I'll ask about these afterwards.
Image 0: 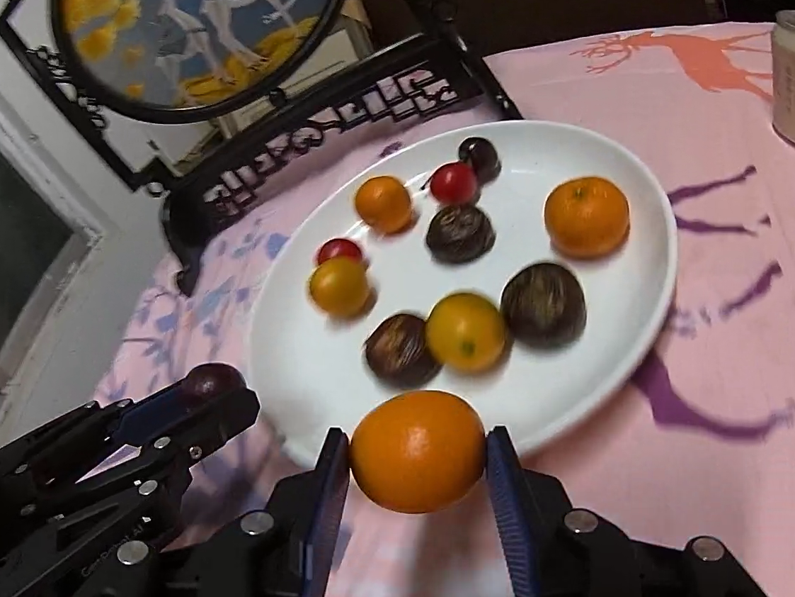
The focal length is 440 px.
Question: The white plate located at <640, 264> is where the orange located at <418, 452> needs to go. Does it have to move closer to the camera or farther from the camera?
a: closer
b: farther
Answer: b: farther

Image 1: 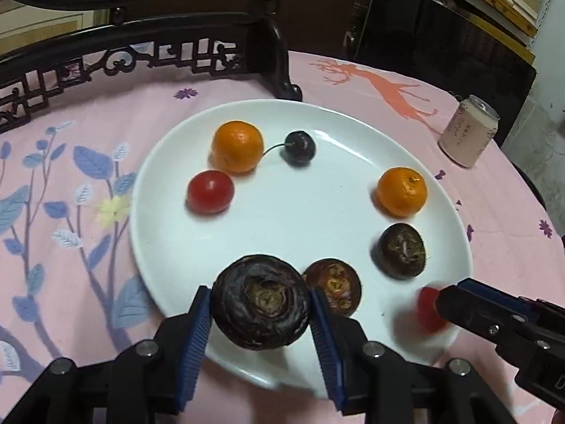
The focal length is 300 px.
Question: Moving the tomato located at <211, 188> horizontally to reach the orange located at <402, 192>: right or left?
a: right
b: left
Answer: a: right

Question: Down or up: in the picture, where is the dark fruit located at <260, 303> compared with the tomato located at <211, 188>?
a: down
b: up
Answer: a: down

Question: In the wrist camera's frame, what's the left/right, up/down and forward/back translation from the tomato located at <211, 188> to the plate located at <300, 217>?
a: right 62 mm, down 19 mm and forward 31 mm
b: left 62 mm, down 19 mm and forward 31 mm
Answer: a: right 62 mm, down 19 mm and forward 31 mm

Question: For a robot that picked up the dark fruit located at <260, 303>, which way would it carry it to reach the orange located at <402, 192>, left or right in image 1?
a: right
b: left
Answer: a: right

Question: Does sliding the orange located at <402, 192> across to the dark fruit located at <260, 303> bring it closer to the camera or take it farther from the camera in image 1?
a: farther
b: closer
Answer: b: closer

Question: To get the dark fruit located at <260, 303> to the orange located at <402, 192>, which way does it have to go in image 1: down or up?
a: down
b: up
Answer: b: up

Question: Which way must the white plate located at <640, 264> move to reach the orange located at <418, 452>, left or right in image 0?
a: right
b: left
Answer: b: left

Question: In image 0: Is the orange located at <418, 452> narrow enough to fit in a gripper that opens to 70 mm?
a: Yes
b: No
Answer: a: Yes

